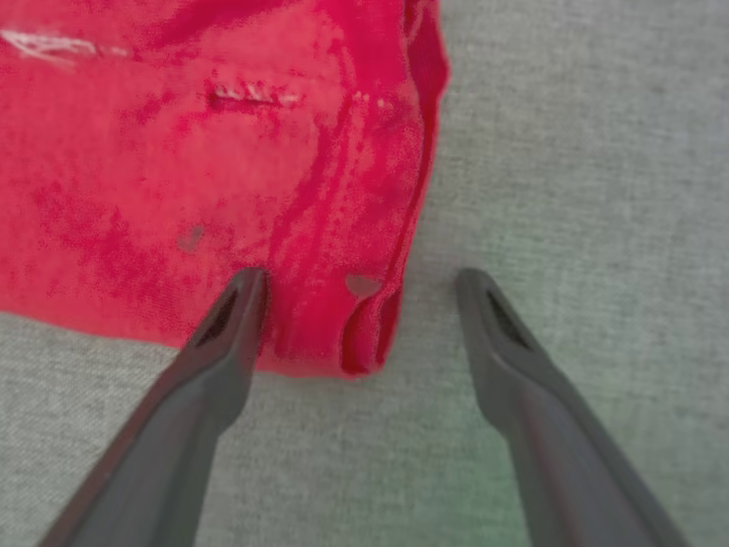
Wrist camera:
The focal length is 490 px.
### How far is the garment at pixel x=17, y=151 from where the picture was taken? Give it in cm. Round it. Digits only.
10

### How far is pixel x=40, y=330 to the garment at pixel x=17, y=151? Give it in cm. Round it. Digits only.
4

### distance from camera to pixel x=9, y=444? Give it in cm. Round it. Digits only.
10

### depth of pixel x=40, y=330
Give it in cm. Round it. Digits only.
10

### How far is pixel x=457, y=445 from where the picture was taken? Give it in cm. Round it. Digits only.
10

